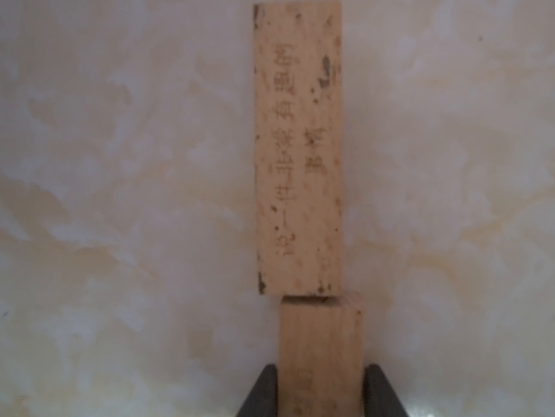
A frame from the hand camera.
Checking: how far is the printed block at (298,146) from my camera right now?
3.0 inches
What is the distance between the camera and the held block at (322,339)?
3.1 inches
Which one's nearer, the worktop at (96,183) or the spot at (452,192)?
the spot at (452,192)
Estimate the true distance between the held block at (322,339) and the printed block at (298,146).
1.9 inches
